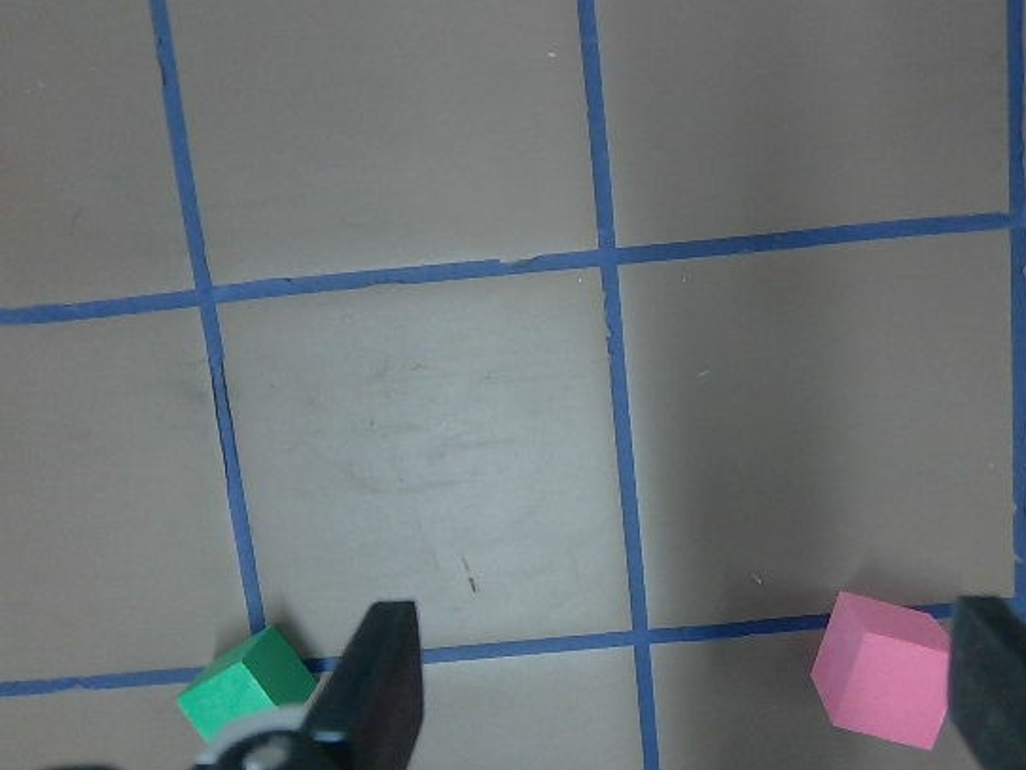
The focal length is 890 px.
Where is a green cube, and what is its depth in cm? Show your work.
Location: (245, 685)
Edges: (222, 653), (260, 712)
Apparent size = √((260 − 222)² + (712 − 653)²) = 70 px
Physical size ≈ 4.3 cm
Distance = focal length × physical size / apparent size = 890 × 4.3 / 70 = 54.7 cm
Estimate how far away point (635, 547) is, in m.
0.547
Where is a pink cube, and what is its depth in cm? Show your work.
Location: (884, 668)
Edges: (868, 734), (901, 608)
Apparent size = √((901 − 868)² + (734 − 608)²) = 130 px
Physical size ≈ 7.5 cm
Distance = focal length × physical size / apparent size = 890 × 7.5 / 130 = 51.3 cm
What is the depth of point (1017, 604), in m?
0.555
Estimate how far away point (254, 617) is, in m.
0.555
